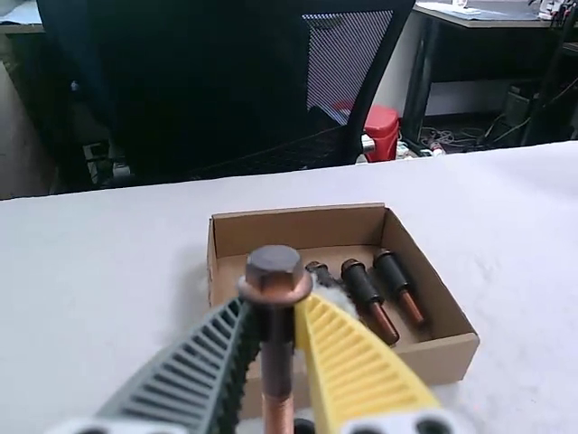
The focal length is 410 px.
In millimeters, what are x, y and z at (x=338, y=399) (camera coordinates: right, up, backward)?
(10, -38, -85)

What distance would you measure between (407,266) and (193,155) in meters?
0.466

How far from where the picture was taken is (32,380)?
0.825ft

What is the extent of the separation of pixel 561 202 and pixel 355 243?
0.257m

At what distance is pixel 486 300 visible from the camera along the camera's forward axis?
1.056ft

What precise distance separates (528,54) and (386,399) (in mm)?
2086

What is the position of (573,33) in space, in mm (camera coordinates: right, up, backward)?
(994, 646, -1420)

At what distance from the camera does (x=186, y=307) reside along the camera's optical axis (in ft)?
1.009

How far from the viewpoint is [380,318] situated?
29.2cm

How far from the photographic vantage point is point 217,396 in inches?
3.40

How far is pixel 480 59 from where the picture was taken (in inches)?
68.68

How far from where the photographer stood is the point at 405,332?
0.961ft

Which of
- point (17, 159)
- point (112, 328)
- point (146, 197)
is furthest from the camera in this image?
point (17, 159)

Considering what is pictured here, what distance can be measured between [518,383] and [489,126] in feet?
6.597

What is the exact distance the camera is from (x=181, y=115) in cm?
64.0

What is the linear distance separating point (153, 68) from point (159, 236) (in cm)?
31.2

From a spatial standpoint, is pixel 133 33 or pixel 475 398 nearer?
pixel 475 398

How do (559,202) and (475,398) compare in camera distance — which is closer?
(475,398)

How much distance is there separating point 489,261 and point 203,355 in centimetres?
33.1

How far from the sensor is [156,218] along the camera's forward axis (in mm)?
412

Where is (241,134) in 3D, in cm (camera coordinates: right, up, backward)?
(-8.0, 13.8, -67.6)

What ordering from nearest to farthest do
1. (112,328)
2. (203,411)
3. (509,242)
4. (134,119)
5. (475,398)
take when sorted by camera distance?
1. (203,411)
2. (475,398)
3. (112,328)
4. (509,242)
5. (134,119)

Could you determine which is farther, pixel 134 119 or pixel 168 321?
pixel 134 119
